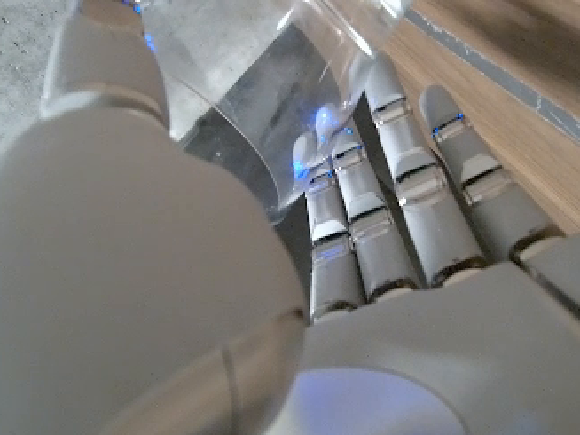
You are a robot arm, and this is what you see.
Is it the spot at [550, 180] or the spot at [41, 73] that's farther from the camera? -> spot at [41, 73]
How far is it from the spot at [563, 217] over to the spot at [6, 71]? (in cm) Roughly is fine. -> 101
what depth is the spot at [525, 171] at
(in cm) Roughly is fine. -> 28
